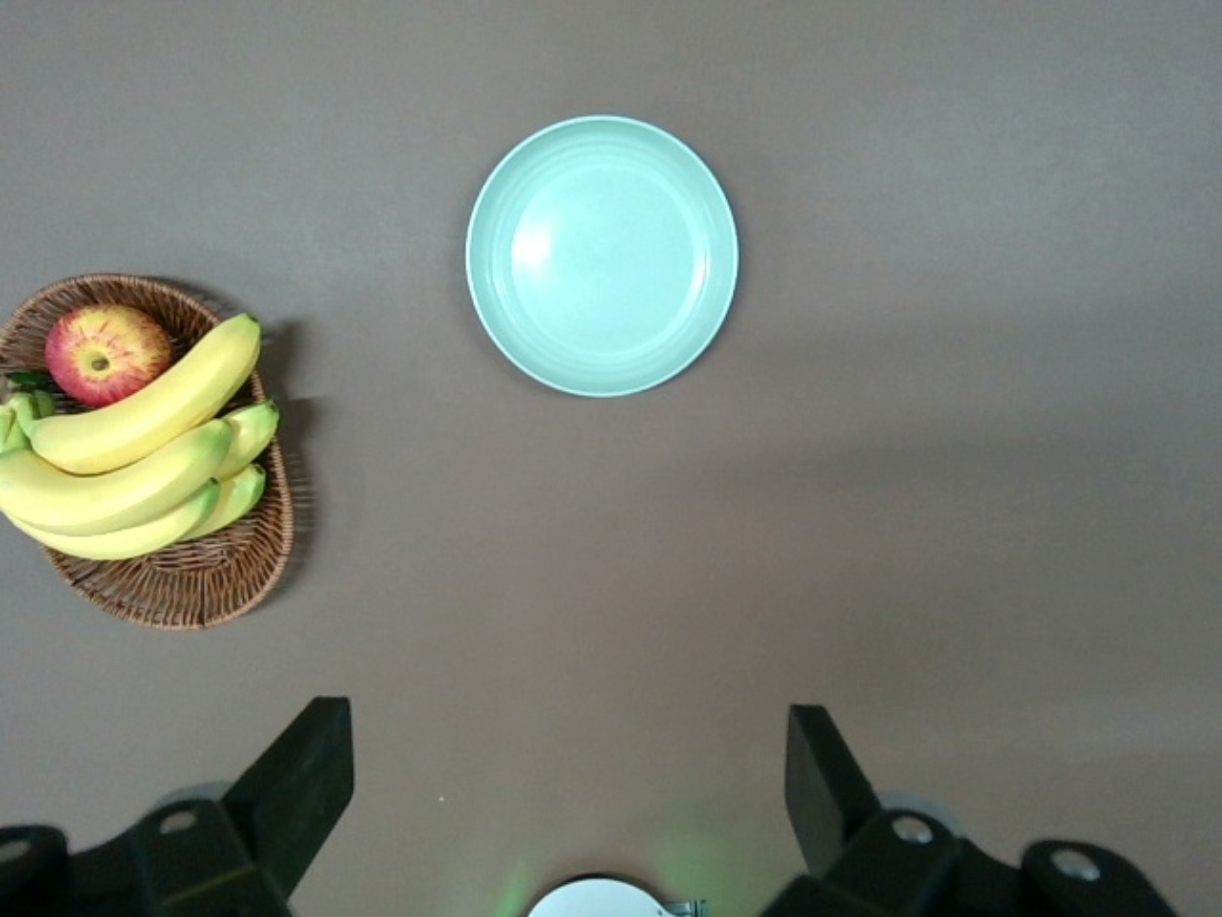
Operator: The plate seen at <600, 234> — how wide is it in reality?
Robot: Looks like 19.9 centimeters.
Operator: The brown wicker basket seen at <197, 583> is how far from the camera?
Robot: 59.9 centimeters.
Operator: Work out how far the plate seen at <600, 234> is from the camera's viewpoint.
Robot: Roughly 55.6 centimeters.
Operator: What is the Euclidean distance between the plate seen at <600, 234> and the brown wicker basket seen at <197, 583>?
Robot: approx 42.9 centimeters
